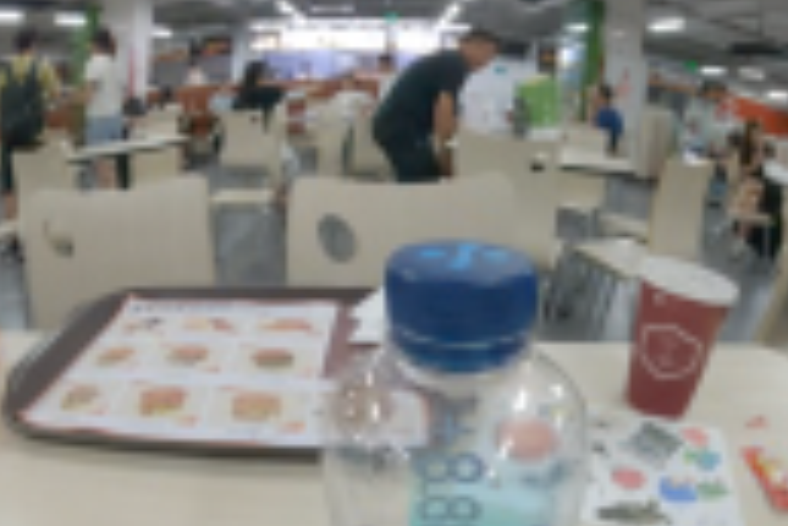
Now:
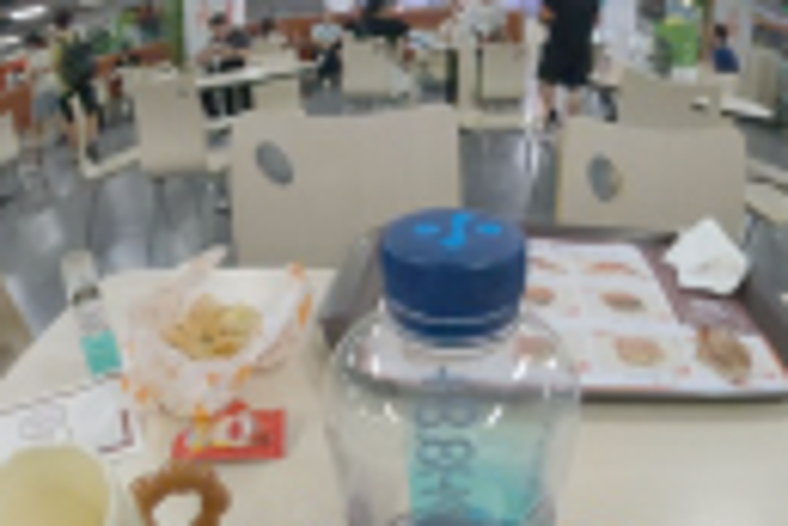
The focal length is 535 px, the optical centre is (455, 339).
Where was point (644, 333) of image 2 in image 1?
[273, 388]
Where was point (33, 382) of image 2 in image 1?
out of view
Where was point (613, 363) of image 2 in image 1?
[224, 418]
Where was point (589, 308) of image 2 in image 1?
[233, 365]
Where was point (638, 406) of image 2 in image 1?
[224, 461]
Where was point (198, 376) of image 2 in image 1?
out of view
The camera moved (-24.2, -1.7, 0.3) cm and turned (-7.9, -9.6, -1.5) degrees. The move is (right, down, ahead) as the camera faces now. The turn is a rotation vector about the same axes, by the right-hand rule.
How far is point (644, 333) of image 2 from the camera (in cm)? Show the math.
In image 1: (273, 388)
Lens distortion: too large to triangulate
Depth by eye ≈ 44.5 cm
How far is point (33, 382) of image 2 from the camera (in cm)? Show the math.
In image 1: out of view, so can't triangulate
Depth by eye ≈ 37.6 cm
